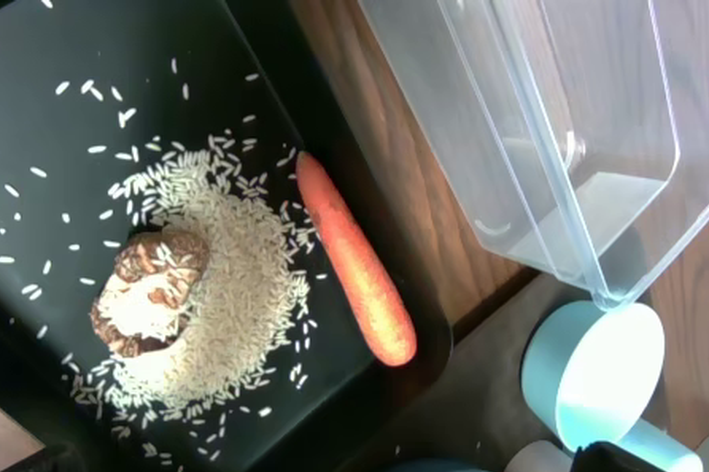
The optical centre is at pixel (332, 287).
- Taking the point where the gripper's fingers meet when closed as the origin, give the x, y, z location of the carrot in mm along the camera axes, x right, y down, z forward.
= (23, -28, 191)
